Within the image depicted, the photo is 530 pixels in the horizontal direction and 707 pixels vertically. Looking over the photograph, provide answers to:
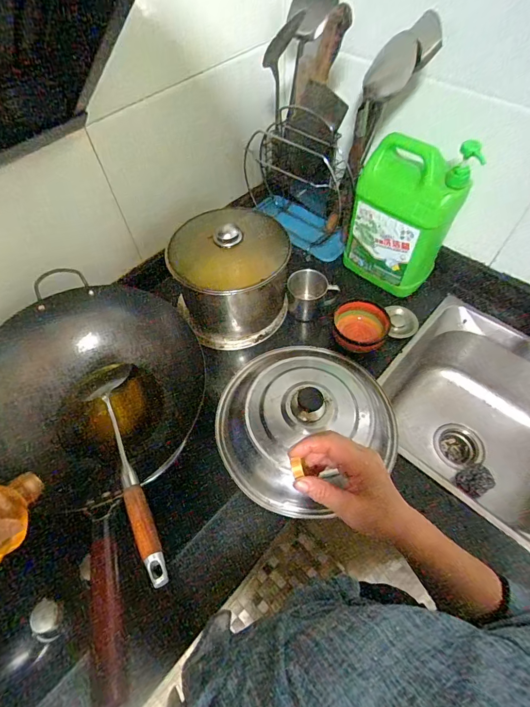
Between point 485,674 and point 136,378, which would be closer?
point 485,674

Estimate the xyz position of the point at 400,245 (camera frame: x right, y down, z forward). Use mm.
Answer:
(267, -213, 726)

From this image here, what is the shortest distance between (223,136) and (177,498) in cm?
73.9

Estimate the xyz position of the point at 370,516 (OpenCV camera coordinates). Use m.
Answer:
(0.100, 0.154, 0.348)

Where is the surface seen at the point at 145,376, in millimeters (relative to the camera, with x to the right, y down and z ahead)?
(-207, 39, 640)

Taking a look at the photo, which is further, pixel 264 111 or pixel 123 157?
pixel 264 111

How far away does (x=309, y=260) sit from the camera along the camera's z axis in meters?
0.896

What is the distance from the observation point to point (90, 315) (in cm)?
65.6

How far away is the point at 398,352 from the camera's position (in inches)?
29.76

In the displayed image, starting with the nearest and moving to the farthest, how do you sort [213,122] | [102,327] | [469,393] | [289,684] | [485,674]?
1. [485,674]
2. [289,684]
3. [102,327]
4. [213,122]
5. [469,393]

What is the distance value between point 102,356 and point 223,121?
54.6 centimetres

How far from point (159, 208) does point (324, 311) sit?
0.432 m

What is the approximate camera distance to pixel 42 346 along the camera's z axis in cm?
62.7

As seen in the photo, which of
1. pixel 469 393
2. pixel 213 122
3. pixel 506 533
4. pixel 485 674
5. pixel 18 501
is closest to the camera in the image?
pixel 485 674

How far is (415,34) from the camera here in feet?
1.861

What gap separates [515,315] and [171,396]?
69.1 cm

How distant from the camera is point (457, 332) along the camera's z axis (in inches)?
31.82

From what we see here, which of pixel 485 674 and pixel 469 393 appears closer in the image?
pixel 485 674

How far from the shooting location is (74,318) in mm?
648

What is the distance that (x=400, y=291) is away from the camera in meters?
0.799

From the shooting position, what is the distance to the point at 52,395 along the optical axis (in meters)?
0.622

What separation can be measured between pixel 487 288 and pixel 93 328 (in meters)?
0.792

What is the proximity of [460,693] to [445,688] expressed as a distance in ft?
0.036
